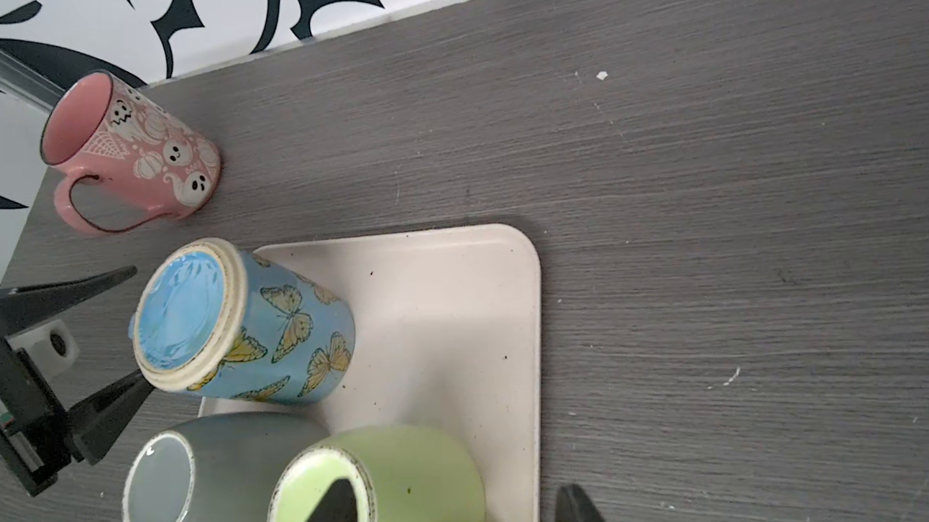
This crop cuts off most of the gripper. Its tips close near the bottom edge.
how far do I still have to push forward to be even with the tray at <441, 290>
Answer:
Roughly 0.229 metres.
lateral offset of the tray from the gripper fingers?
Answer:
About 0.017 metres to the left.
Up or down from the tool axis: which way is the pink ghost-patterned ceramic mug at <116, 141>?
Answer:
Move down.
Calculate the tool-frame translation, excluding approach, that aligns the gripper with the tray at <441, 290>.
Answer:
The alignment correction needed for the tray at <441, 290> in the gripper frame is 0.017 metres to the left and 0.103 metres down.
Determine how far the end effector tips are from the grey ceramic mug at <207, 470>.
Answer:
Roughly 0.220 metres.
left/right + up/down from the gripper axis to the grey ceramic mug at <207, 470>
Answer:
The gripper should go 0.136 metres to the left and 0.132 metres down.
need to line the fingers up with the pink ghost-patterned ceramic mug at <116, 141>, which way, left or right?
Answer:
That's left.
